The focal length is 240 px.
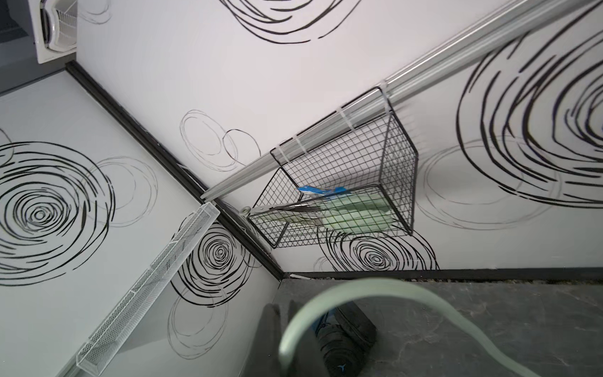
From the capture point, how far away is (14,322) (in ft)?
1.556

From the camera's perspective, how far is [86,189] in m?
0.608

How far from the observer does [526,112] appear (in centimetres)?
34.5

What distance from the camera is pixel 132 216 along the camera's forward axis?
2.208 ft

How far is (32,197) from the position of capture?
1.742 feet

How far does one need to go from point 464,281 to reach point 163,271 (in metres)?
0.742

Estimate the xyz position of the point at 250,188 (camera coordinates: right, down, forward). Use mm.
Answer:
(-162, 0, 735)

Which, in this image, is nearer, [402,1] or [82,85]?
[402,1]

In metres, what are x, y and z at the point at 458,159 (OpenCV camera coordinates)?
(0.262, -0.047, 0.425)

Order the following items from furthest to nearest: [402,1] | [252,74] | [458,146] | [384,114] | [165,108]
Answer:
[165,108], [252,74], [458,146], [384,114], [402,1]

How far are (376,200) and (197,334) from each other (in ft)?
2.327

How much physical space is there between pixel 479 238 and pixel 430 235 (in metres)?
0.086

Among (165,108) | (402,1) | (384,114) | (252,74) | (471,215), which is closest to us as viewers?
(402,1)

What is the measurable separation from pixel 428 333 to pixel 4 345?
875 mm

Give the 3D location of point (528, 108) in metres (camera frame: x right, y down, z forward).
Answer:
(0.301, -0.101, 0.342)

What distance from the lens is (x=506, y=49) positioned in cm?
31.0

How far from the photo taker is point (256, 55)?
0.424 m

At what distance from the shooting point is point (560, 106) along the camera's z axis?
329 millimetres

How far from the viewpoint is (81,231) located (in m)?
0.585

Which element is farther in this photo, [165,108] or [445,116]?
[165,108]

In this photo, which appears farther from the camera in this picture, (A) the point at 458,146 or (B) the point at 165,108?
(B) the point at 165,108

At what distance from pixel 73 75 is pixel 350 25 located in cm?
79.7

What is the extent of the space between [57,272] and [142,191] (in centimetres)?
26.7
